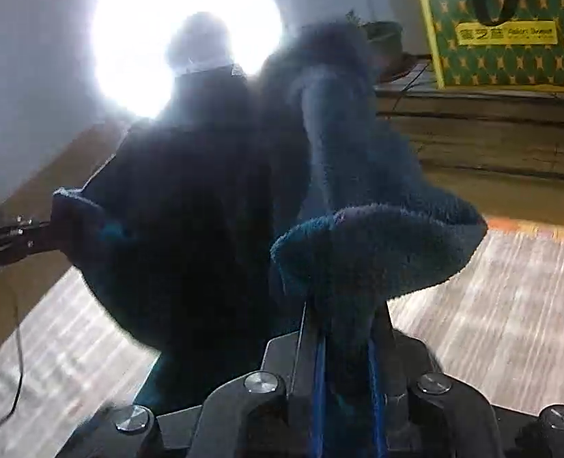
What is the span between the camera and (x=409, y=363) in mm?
86

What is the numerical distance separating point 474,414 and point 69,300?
627 millimetres

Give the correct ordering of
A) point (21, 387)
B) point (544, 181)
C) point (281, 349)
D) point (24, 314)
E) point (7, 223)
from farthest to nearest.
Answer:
1. point (544, 181)
2. point (24, 314)
3. point (21, 387)
4. point (7, 223)
5. point (281, 349)

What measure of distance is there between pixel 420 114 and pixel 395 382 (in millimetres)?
1254

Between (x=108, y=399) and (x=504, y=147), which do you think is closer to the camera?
(x=108, y=399)

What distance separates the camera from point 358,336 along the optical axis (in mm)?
104

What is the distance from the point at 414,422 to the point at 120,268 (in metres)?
0.229

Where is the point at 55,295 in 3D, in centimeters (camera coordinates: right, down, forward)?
(-36.8, 11.3, 60.7)

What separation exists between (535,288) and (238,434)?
0.326m

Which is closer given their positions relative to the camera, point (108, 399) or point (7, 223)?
point (7, 223)

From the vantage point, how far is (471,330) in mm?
303

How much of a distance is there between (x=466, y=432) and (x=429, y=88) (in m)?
0.919

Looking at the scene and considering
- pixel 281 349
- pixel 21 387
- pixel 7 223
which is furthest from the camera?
pixel 21 387

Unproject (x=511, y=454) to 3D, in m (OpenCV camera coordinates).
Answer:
(0.040, 0.043, 0.061)

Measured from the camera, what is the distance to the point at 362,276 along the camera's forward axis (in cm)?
10.1

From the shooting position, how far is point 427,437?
66 mm

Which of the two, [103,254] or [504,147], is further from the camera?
[504,147]

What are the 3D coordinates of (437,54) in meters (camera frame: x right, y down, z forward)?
(0.313, -0.356, 0.768)

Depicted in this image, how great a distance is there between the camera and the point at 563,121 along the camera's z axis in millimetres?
938

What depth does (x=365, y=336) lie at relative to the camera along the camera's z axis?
10.3cm

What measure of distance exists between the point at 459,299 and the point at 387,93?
0.723 meters

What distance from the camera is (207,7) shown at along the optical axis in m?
0.604

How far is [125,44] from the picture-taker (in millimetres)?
628
